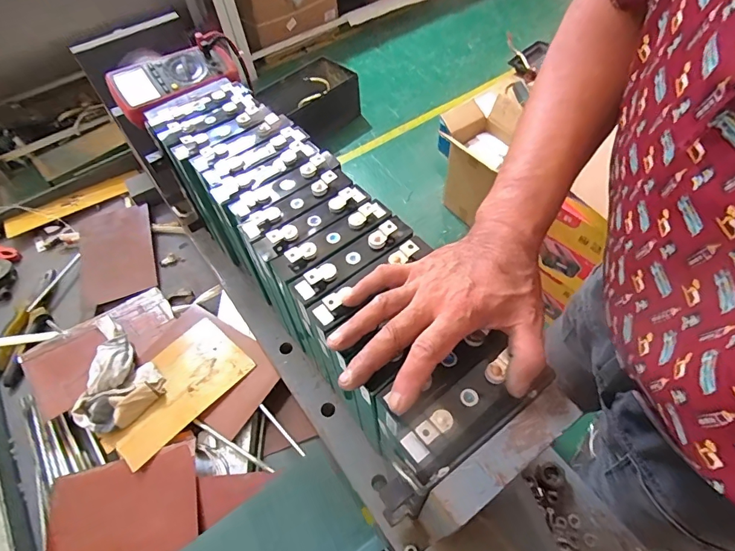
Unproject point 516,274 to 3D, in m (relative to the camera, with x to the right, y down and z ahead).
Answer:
(0.117, -0.001, 0.334)

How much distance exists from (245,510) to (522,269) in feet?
1.39

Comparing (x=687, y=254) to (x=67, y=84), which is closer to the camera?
(x=687, y=254)

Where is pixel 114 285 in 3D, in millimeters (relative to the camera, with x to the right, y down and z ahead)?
(-450, 18, 756)

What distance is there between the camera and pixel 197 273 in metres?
0.79

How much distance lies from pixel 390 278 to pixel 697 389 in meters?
0.22

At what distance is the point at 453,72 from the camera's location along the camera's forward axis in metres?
2.43

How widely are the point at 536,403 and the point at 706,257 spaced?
162 mm

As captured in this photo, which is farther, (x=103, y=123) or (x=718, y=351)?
(x=103, y=123)

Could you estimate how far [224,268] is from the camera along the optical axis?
0.67 meters

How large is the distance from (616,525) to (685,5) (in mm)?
455

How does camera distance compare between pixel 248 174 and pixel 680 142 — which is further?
pixel 248 174

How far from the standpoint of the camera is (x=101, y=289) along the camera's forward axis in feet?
2.47

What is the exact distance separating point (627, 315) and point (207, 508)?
0.50m

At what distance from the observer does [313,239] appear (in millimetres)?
430

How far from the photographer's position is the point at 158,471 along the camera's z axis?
0.55m

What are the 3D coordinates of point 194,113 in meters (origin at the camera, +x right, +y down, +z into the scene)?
(-0.226, -0.212, 0.555)

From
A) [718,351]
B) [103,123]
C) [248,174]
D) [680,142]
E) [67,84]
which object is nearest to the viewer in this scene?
[718,351]

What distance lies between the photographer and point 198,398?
597 mm

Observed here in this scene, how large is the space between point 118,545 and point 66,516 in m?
0.09

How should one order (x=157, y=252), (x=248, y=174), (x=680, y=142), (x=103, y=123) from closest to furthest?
1. (x=680, y=142)
2. (x=248, y=174)
3. (x=157, y=252)
4. (x=103, y=123)

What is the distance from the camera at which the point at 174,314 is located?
0.71 m

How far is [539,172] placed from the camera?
346 millimetres
